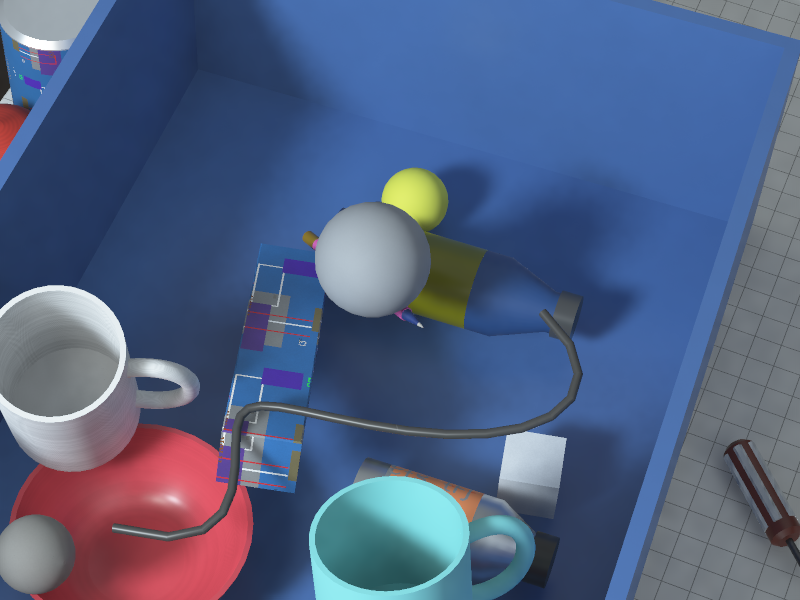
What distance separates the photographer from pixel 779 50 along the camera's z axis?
120.7cm

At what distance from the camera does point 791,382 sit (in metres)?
1.269

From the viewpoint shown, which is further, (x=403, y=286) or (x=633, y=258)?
(x=633, y=258)

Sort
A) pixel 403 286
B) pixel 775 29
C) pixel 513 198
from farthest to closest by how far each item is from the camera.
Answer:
pixel 775 29
pixel 513 198
pixel 403 286

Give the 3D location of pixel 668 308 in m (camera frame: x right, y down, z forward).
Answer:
(0.170, 0.005, 1.296)

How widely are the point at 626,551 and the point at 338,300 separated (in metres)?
0.251

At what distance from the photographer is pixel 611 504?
47.59 inches

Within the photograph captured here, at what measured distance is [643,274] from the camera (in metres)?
1.311

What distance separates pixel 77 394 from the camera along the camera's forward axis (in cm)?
117.0

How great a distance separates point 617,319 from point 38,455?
0.378 m

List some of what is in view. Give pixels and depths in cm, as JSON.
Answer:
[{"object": "ball", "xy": [36, 554], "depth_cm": 108.2}, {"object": "bowl", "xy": [151, 497], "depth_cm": 119.1}]

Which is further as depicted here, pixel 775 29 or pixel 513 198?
pixel 775 29

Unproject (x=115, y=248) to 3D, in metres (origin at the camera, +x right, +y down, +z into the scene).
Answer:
(-0.182, -0.033, 1.309)

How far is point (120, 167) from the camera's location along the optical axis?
130.4cm

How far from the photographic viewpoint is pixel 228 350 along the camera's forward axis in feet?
4.149

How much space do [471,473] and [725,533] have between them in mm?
154

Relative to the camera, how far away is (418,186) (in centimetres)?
129.4

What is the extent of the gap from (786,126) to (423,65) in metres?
0.261
